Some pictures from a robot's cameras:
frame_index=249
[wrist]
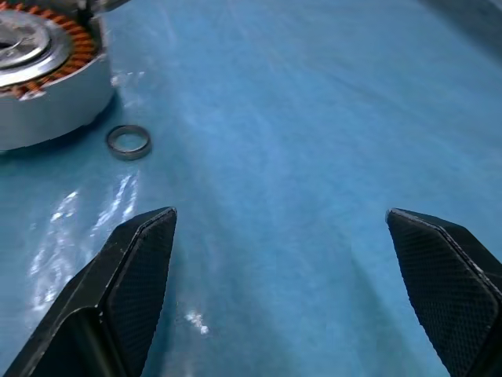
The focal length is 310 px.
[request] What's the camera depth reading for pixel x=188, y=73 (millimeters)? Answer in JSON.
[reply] {"result_mm": 199}
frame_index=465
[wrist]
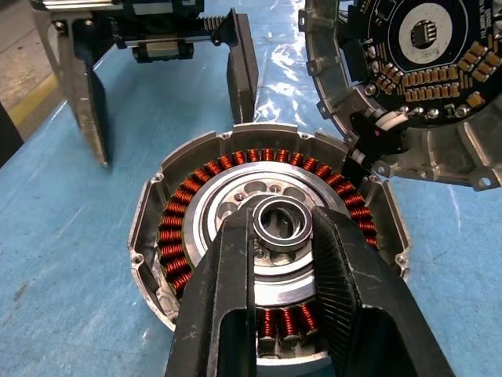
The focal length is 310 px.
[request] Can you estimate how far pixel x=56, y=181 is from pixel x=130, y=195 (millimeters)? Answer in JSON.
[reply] {"result_mm": 41}
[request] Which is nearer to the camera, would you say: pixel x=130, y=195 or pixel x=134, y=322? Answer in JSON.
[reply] {"result": "pixel x=134, y=322"}
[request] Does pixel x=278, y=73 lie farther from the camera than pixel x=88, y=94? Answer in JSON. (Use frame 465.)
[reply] {"result": true}
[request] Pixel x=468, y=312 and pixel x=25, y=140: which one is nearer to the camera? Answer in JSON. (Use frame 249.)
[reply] {"result": "pixel x=468, y=312"}
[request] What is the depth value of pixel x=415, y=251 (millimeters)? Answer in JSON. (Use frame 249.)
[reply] {"result_mm": 87}
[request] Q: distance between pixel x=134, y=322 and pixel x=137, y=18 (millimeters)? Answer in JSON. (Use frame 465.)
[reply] {"result_mm": 150}
